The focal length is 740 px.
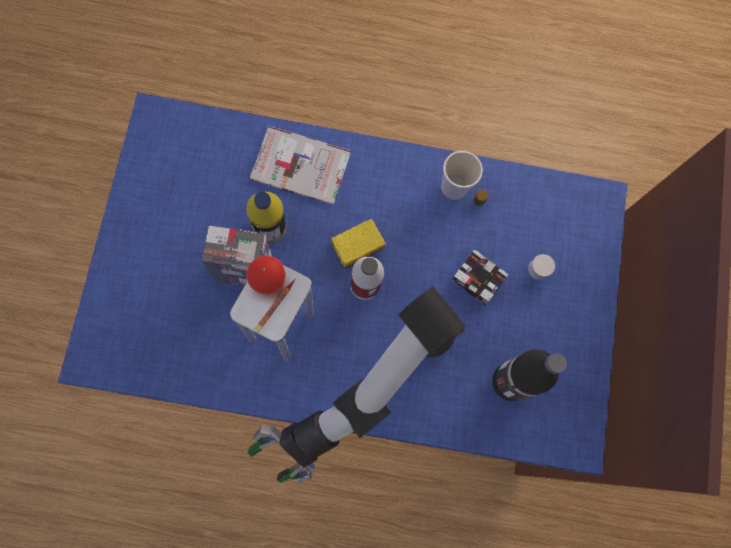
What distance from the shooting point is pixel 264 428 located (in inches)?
47.99

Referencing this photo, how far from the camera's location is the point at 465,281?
1452mm

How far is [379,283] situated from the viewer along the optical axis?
1369 mm

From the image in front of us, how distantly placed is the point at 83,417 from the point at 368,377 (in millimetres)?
1485

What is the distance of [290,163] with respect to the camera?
1513 mm

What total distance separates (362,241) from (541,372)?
1.501 ft

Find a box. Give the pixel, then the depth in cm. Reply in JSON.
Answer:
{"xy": [232, 254], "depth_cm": 130.7}

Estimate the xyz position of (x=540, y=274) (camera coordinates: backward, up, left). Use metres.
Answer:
(-1.458, -0.001, -0.349)

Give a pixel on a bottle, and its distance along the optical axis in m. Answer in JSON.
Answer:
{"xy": [367, 277], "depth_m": 1.335}

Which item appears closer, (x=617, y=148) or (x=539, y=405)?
(x=539, y=405)

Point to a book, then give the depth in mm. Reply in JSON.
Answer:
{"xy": [300, 164], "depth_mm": 1513}

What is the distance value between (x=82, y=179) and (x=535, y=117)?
1.57 meters

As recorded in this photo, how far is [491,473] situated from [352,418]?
50.91 inches

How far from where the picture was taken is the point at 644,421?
1409 mm

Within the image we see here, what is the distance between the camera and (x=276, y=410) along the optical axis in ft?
4.60

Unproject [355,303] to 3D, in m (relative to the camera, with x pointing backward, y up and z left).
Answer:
(-1.460, -0.058, 0.019)

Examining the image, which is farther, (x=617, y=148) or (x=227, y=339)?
(x=617, y=148)

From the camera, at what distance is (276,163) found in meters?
1.51

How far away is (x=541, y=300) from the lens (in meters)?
1.48

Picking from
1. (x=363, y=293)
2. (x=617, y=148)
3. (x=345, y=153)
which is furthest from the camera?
(x=617, y=148)
